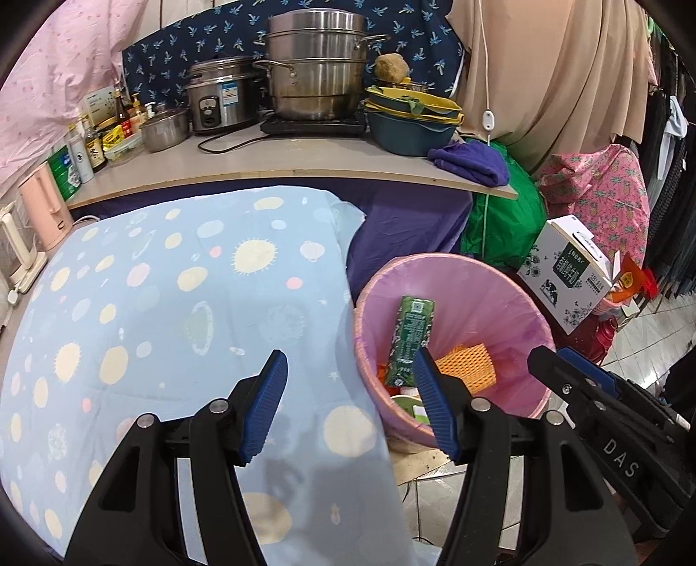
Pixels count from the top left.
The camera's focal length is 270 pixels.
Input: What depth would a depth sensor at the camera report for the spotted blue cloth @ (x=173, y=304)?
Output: 0.288 m.
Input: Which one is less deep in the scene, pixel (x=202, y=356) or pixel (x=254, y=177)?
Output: Pixel (x=202, y=356).
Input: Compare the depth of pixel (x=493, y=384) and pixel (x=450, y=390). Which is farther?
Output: Pixel (x=493, y=384).
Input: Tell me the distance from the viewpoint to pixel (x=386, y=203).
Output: 0.646 m.
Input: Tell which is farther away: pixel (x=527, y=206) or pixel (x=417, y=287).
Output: Pixel (x=527, y=206).
